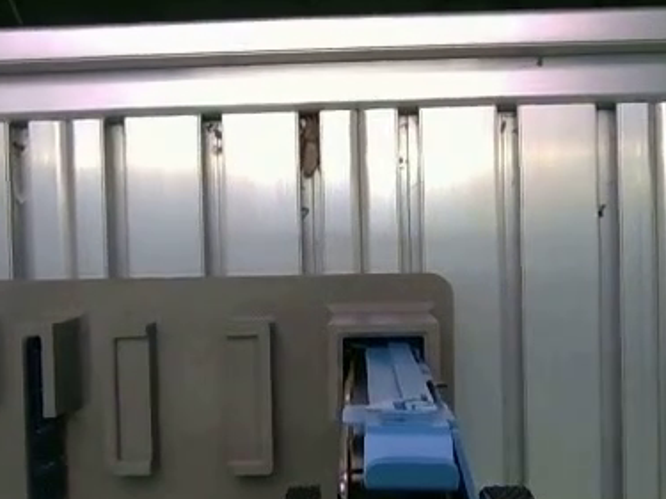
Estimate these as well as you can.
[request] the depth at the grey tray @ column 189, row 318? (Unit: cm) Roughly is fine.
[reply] 28
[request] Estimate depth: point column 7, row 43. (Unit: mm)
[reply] 294
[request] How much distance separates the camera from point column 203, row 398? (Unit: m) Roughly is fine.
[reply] 0.28
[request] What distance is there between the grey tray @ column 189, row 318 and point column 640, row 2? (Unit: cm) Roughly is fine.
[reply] 105
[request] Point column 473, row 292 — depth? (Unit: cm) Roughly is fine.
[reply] 29
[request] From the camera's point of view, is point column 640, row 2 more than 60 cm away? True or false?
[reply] True
